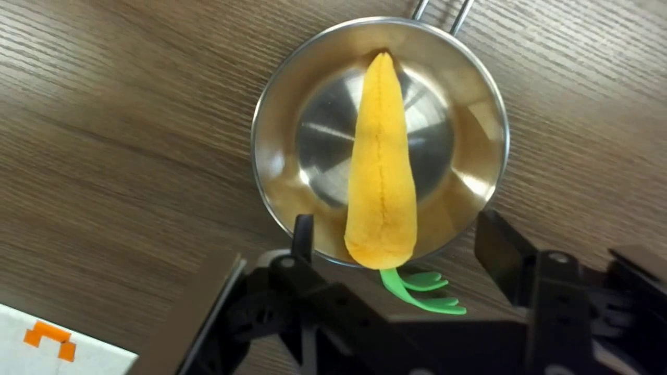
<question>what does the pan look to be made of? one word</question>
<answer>Metal</answer>
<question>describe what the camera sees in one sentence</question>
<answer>A toy carrot with a green top lies across a shiny metal pan on a brown wood-grain table, with black gripper fingers at the bottom of the view.</answer>
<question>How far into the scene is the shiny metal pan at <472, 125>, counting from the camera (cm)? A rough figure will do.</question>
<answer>21 cm</answer>
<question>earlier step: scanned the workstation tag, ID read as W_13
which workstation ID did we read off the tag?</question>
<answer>W_13</answer>
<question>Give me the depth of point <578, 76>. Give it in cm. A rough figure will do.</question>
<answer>22 cm</answer>
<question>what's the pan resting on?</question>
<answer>The pan is on a brown wood-grain table.</answer>
